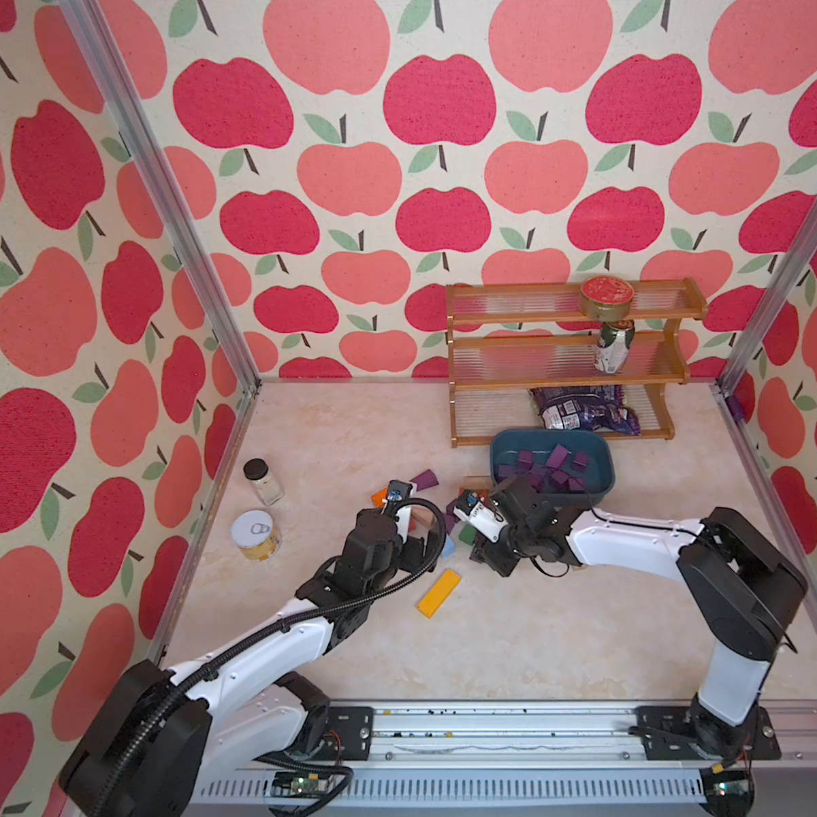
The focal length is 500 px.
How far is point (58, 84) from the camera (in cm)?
67.4
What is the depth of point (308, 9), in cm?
73.0
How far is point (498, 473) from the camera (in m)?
1.025
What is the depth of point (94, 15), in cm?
70.4
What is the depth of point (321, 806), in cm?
70.0
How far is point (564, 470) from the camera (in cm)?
106.0
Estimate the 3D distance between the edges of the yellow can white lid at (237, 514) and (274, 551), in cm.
10.0
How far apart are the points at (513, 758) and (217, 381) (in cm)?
93.4
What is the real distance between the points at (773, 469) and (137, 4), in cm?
139.8
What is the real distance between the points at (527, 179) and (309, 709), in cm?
92.0
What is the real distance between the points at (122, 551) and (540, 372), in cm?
93.0
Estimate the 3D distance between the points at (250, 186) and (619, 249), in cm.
72.2
